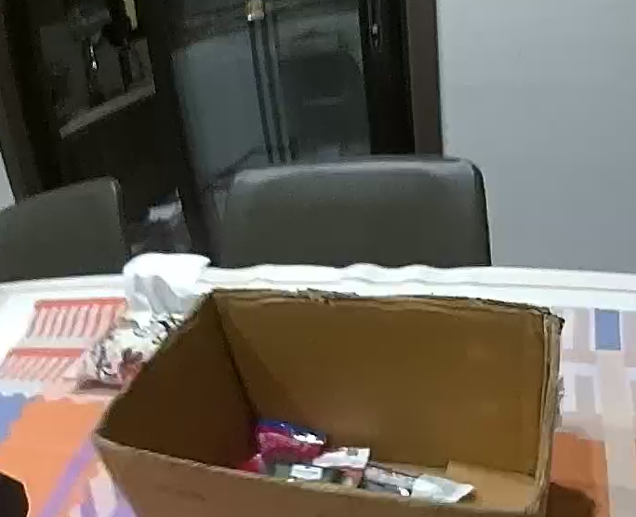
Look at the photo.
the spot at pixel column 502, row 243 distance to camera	4.8 feet
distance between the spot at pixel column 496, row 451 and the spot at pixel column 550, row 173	3.7 feet
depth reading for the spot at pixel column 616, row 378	1.4 feet
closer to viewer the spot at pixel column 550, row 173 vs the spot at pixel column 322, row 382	The spot at pixel column 322, row 382
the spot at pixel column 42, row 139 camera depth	6.6 feet
